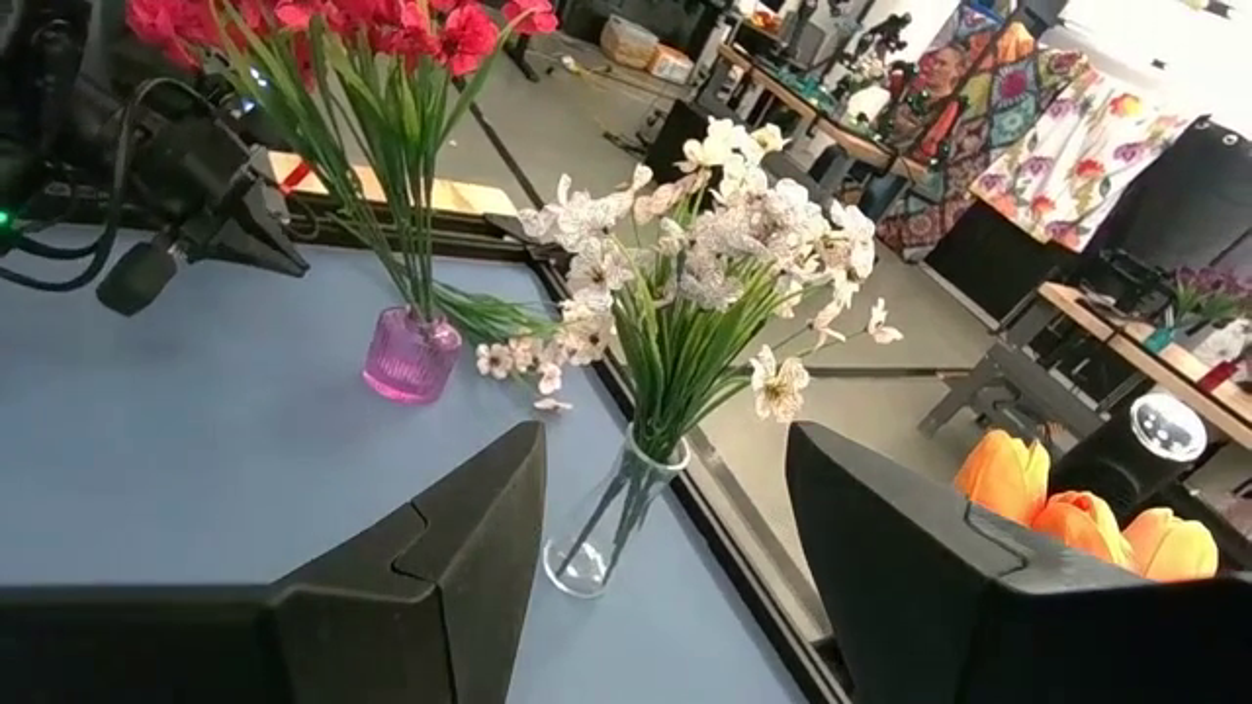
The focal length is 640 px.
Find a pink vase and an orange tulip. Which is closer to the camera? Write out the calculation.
Pink vase: pixel (415, 349), depth: about 51.5 cm
Orange tulip: pixel (1170, 540), depth: about 24.3 cm
Comparison: 24.3 < 51.5
Answer: orange tulip
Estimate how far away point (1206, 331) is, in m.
2.353
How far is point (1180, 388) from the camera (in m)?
2.106
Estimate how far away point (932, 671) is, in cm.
6.9
